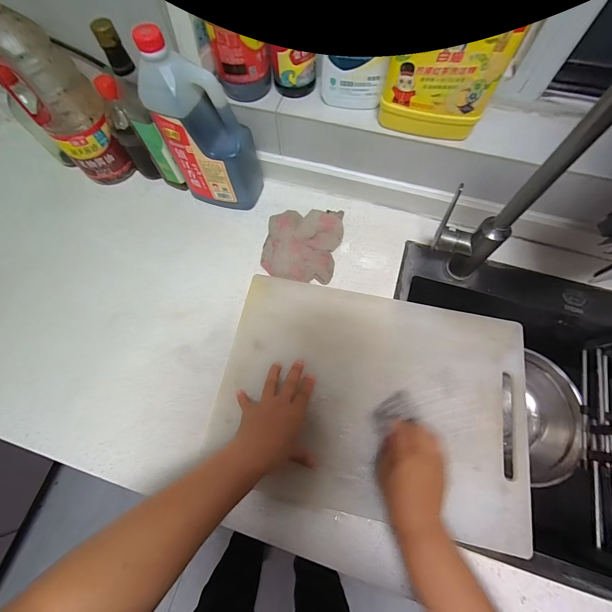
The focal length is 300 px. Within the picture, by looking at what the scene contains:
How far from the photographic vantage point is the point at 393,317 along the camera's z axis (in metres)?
0.486

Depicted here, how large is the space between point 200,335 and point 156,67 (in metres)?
0.379

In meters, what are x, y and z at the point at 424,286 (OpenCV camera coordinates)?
(0.229, -0.037, 0.577)

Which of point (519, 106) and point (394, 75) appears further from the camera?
point (519, 106)

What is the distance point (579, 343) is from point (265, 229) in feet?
2.108

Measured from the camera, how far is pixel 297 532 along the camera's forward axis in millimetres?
401

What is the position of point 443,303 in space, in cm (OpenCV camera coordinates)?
(27.2, -0.5, 58.5)

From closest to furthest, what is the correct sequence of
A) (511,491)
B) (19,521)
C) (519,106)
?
1. (511,491)
2. (519,106)
3. (19,521)

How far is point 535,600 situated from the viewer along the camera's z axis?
0.369 metres

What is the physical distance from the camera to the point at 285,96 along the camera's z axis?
19.81 inches

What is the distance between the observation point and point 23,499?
3.016 feet

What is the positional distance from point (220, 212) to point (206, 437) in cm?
40.6

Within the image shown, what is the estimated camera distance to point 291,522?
40.4 centimetres

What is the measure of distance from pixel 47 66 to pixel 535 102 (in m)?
0.745

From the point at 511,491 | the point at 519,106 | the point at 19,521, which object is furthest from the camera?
the point at 19,521

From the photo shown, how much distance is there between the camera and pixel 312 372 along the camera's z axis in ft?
1.495

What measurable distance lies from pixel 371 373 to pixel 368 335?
6.0 centimetres

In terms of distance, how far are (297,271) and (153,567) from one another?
404mm

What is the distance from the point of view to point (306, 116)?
0.491 meters

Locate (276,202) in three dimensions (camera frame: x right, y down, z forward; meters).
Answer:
(-0.060, -0.209, 0.597)

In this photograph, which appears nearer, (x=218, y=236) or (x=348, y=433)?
(x=348, y=433)

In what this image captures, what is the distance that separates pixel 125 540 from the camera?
0.238 meters

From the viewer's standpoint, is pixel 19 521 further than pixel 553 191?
Yes
